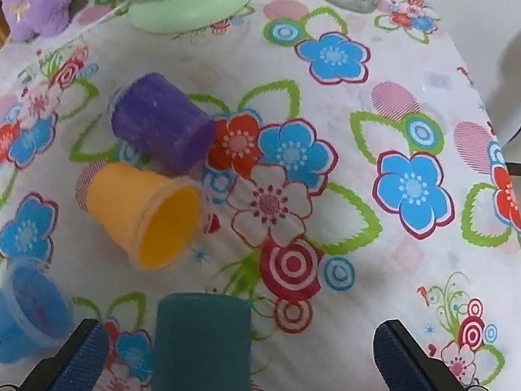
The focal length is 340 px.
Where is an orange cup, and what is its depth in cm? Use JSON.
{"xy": [145, 212], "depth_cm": 20.8}
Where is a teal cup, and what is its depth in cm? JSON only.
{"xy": [198, 374], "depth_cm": 19.0}
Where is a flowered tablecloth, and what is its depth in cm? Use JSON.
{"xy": [408, 118], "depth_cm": 29.5}
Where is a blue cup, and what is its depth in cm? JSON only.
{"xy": [22, 316], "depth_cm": 19.5}
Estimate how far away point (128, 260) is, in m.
0.274
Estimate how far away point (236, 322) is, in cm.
21.1
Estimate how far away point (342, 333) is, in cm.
23.8
